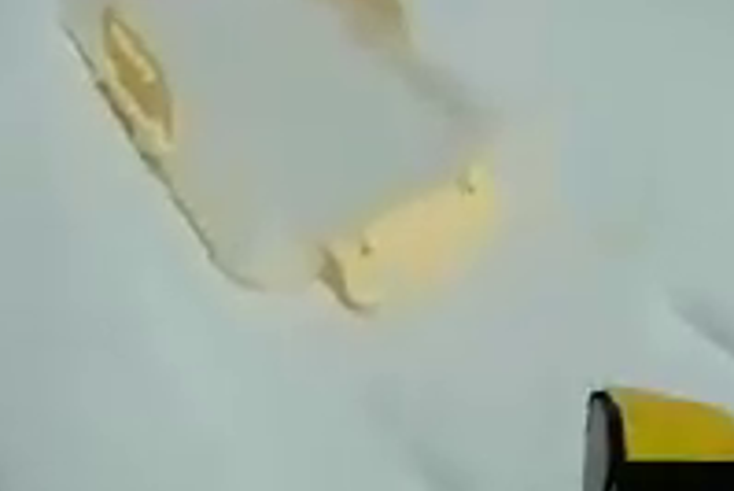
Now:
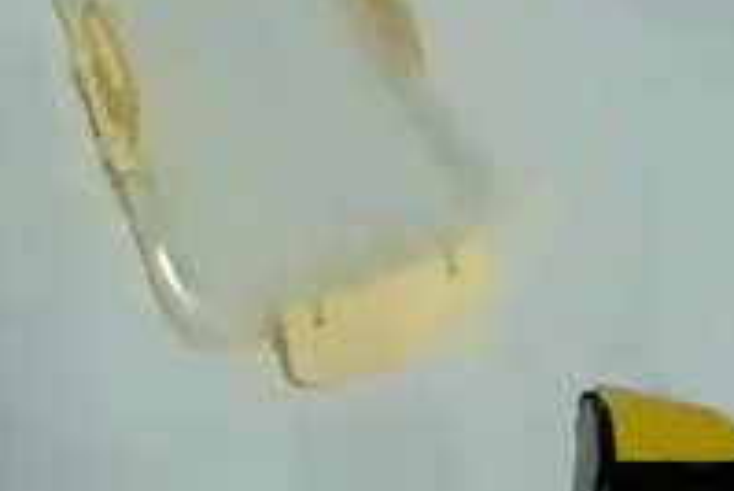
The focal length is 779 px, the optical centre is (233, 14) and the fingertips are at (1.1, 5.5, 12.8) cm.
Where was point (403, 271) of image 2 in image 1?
[426, 199]
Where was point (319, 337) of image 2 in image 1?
[367, 265]
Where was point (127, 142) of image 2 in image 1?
[163, 130]
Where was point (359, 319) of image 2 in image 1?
[397, 244]
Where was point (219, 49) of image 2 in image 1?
[225, 45]
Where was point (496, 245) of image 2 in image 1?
[503, 166]
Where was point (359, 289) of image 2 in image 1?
[392, 220]
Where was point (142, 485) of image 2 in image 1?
[230, 422]
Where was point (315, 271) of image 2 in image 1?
[348, 214]
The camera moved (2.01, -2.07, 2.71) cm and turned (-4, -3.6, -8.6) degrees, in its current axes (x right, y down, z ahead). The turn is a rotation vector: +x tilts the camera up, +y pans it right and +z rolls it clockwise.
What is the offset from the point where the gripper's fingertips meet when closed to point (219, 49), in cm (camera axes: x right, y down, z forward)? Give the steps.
Match in image 1: (225, 45)
Lens distortion: small
Corrected for the turn = (225, 45) rotated by (4, 3.6, 8.6) degrees = (273, -7)
Parallax in y = -7 - 49 = -56 px
Pixels from centre = -7 - 14 = -21 px
Depth = (focal length * move down - pixels from centre * move ahead) / parallax = (779 * (-2.07) - (-21) * 2.71) / (-56) = (-1612.53 - (-56.91)) / (-56) = -1555.62 / (-56) = 27.8 cm
Right of the camera = (x - centre x) * depth / focal length = (219 - 233) * 27.8 / 779 = -0.5 cm
Down from the camera = (y - centre y) * depth / focal length = (49 - 14) * 27.8 / 779 = 1.2 cm
From the fingertips = (right, down, depth) - fingertips = (-0.5, 1.2, 27.8) - (1.1, 5.5, 12.8) = (-1.6, -4.3, 15.0) cm
Between the fingers? no
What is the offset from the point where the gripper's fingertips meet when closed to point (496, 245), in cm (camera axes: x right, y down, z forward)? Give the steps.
Match in image 1: (503, 166)
Lens distortion: significant, but it mostly cancels in the depth
Corrected for the turn = (503, 166) rotated by (4, 3.6, 8.6) degrees = (533, 156)
Parallax in y = 156 - 245 = -89 px
Pixels from centre = 156 - 14 = 142 px
Depth = (focal length * move down - pixels from centre * move ahead) / parallax = (779 * (-2.07) - 142 * 2.71) / (-89) = (-1612.53 - 384.82) / (-89) = -1997.35 / (-89) = 22.4 cm
Right of the camera ≈ 8.2 cm
Down from the camera ≈ 7.2 cm
From the fingertips = (right, down, depth) - fingertips = (8.2, 7.2, 22.4) - (1.1, 5.5, 12.8) = (7.1, 1.7, 9.6) cm
Between the fingers? no
